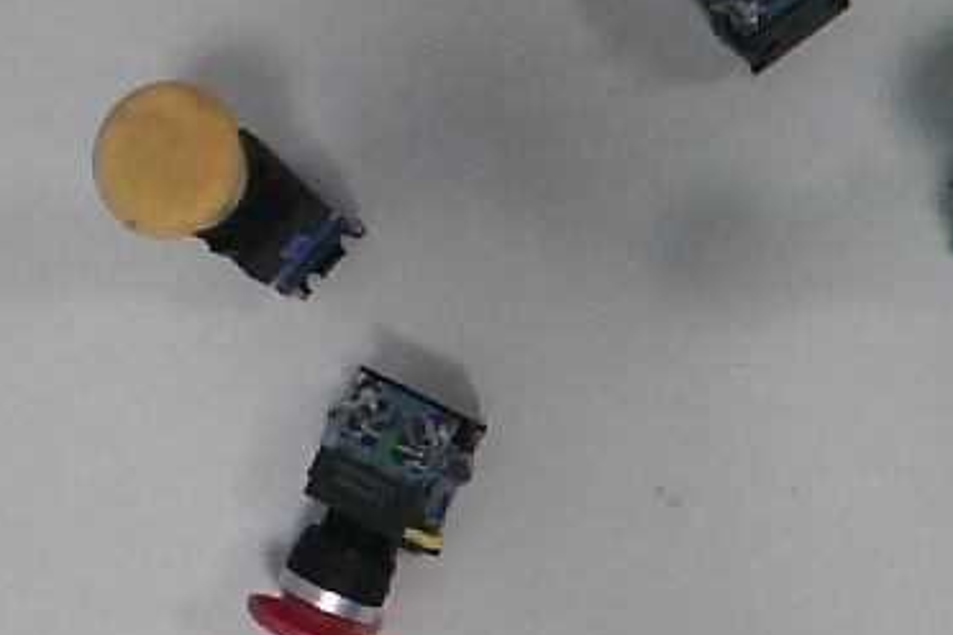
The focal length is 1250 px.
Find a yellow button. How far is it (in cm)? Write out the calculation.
Pixel: (167, 144)
Endpoints: (149, 85), (186, 234)
Span in the image = sqrt((186 - 149)**2 + (234 - 85)**2) = 154 px
True span ~ 3.6 cm
Depth = focal length * true span / span in the image = 1250 * 3.6 / 154 = 29.2 cm
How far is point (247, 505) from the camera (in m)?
0.382
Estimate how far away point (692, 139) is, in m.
0.360
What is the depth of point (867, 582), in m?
0.347
